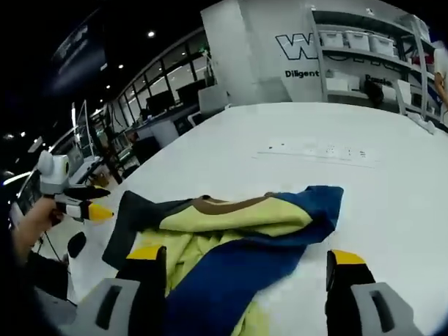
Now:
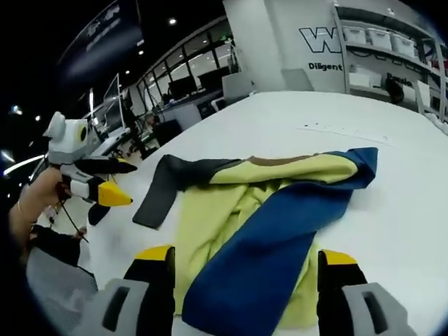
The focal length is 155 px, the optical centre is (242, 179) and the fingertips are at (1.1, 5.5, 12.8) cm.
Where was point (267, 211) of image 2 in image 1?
[204, 270]
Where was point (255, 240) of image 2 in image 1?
[188, 301]
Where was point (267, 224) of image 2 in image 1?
[203, 284]
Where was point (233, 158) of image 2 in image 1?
[185, 198]
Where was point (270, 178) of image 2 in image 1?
[213, 229]
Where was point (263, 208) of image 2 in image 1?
[201, 265]
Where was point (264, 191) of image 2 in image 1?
[207, 241]
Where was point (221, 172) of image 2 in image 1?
[168, 218]
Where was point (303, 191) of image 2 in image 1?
[245, 247]
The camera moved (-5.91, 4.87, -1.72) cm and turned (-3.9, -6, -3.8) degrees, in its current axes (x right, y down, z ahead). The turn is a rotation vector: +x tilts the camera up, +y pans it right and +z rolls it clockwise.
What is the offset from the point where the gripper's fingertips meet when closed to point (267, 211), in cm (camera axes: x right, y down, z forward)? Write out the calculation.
Same point in image 1: (204, 270)
Lens distortion: too large to triangulate
Depth ≈ 16.4 cm
Right of the camera = (x − centre x) × depth / focal length = (267 − 242) × 16.4 / 155 = 2.6 cm
Down from the camera = (y − centre y) × depth / focal length = (211 − 179) × 16.4 / 155 = 3.4 cm
From the fingertips = (right, down, depth) − fingertips = (2.6, 3.4, 16.4) − (1.1, 5.5, 12.8) = (1.5, -2.1, 3.6) cm
Between the fingers? no
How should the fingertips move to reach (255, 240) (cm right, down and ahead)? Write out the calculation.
Same point in image 1: (188, 301)
Lens distortion: too large to triangulate
Depth ≈ 13.8 cm
Right of the camera ≈ 1.2 cm
Down from the camera ≈ 5.8 cm
From the fingertips = (right, down, depth) − fingertips = (1.2, 5.8, 13.8) − (1.1, 5.5, 12.8) = (0.1, 0.3, 1.0) cm
Between the fingers? maybe
